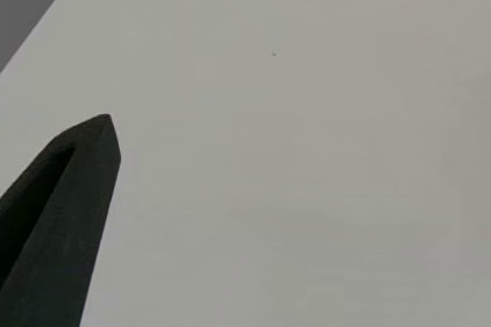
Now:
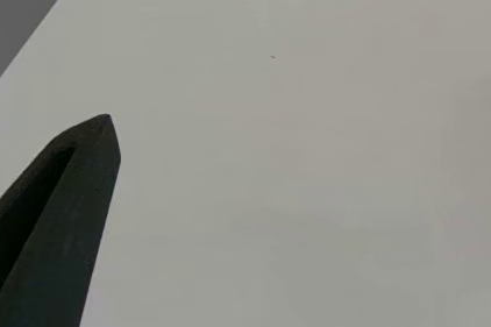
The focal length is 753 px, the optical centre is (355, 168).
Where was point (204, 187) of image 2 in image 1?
[205, 186]
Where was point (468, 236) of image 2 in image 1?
[471, 236]
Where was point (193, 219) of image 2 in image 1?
[194, 218]
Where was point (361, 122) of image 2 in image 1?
[363, 121]
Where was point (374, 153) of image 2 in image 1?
[376, 151]
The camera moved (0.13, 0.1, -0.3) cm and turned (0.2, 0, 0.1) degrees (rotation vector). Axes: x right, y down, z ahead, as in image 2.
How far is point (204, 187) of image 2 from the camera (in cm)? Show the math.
In image 1: (205, 186)
Lens distortion: small
Corrected for the turn = (205, 186) rotated by (-0.2, 0, -0.1) degrees = (205, 189)
Disparity in y = 189 - 187 = 2 px, too small to triangulate
Depth ≈ 42.2 cm
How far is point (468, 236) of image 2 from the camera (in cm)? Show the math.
In image 1: (471, 236)
Lens distortion: small
Corrected for the turn = (471, 236) rotated by (-0.2, 0, -0.1) degrees = (471, 238)
Disparity in x = 471 - 468 = 3 px, too small to triangulate
Depth ≈ 40.6 cm
